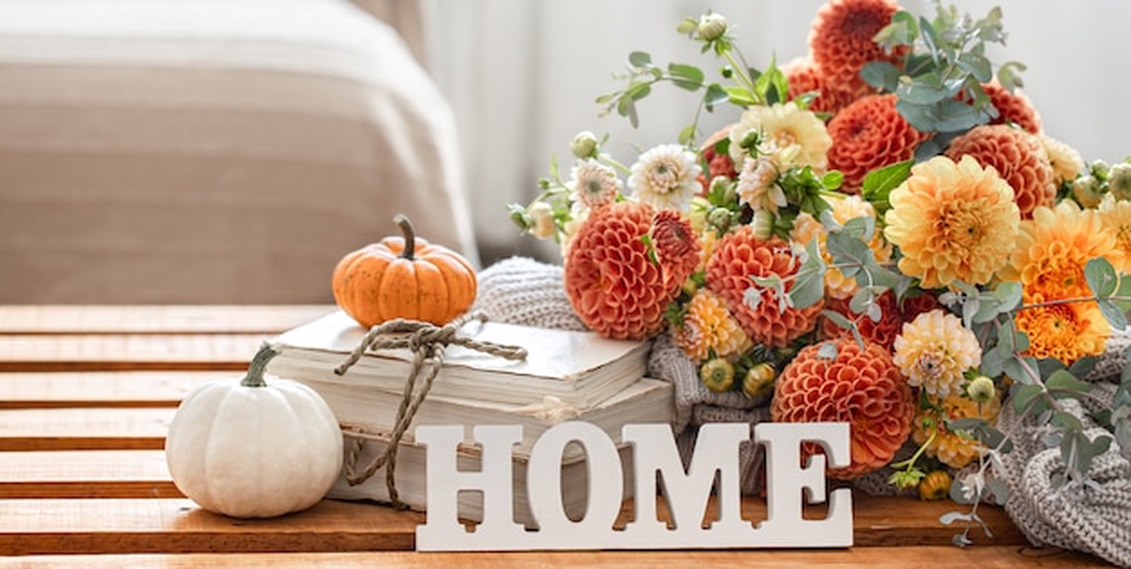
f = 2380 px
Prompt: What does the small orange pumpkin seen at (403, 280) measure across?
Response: 0.08 metres

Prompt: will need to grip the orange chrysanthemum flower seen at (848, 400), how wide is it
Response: 0.07 metres

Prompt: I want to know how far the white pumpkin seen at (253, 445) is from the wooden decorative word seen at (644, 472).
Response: 0.19 metres

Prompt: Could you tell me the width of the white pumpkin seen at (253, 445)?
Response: 0.09 metres

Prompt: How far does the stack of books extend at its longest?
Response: 0.21 metres

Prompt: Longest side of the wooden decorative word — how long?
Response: 0.21 metres

